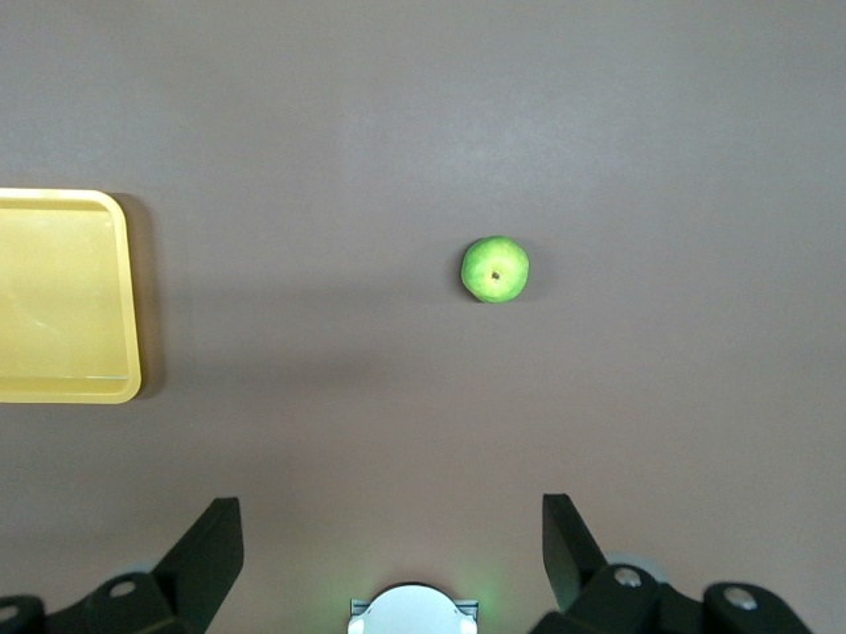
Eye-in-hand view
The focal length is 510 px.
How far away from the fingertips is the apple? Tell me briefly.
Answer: Looks like 440 mm.
